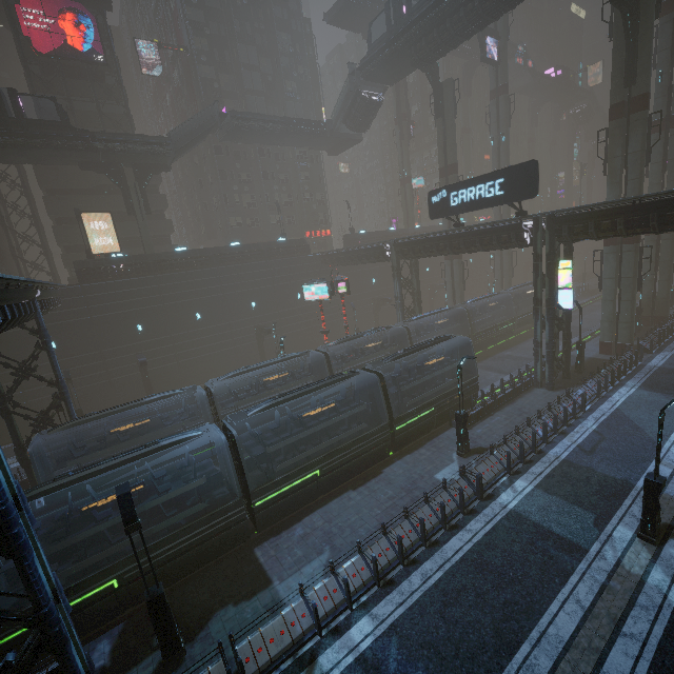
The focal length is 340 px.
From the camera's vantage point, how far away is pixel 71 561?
12.3 m

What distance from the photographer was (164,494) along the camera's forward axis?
12953mm

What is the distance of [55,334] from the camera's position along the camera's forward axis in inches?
1142

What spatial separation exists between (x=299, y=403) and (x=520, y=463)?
13.3 metres

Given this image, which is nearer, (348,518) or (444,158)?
(348,518)

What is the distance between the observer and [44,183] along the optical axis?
35.3 m

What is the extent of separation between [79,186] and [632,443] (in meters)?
53.0

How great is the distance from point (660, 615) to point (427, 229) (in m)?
51.7

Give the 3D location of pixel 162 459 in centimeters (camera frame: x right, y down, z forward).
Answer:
(-946, 666, 1830)

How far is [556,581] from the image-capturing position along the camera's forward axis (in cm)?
1102

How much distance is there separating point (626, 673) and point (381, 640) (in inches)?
245

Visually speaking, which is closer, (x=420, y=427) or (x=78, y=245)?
(x=420, y=427)

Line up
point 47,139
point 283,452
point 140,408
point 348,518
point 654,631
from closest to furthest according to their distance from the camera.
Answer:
1. point 654,631
2. point 348,518
3. point 283,452
4. point 140,408
5. point 47,139

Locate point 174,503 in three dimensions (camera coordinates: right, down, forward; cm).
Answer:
(-719, 738, 1490)

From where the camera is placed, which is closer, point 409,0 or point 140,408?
point 140,408

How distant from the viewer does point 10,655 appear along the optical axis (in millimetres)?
9086

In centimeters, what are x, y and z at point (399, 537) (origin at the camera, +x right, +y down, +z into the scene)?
(224, 716, 1203)

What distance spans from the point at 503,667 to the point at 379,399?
1099cm

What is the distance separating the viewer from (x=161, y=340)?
3356cm

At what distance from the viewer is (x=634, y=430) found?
717 inches

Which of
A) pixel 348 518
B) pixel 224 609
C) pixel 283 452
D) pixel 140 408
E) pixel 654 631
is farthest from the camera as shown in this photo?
pixel 140 408

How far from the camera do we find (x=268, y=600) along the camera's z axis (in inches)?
463

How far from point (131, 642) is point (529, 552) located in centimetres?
1388
